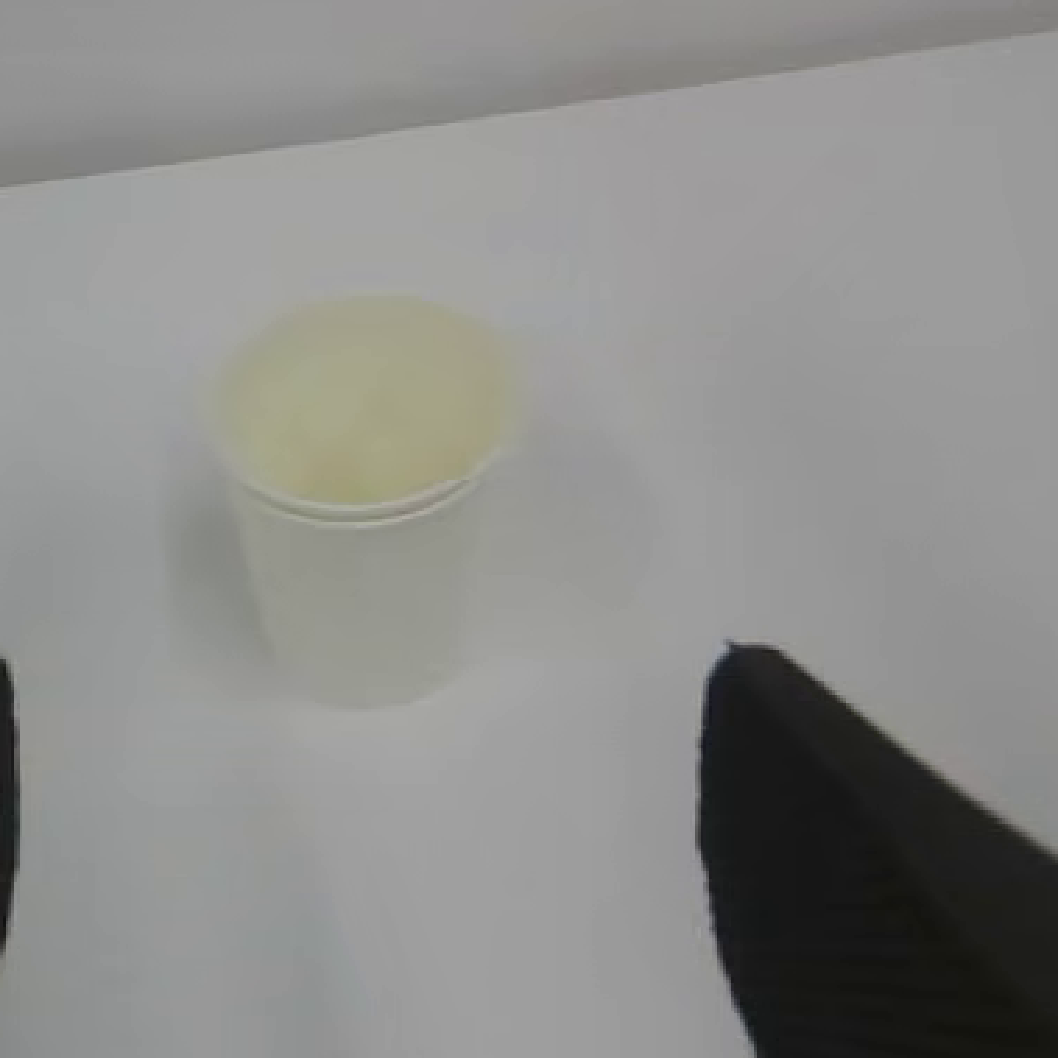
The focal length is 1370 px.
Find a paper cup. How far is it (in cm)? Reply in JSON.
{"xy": [361, 420], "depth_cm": 34.5}
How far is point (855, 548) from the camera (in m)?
0.382
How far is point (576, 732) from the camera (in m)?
0.342
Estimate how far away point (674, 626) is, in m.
0.364
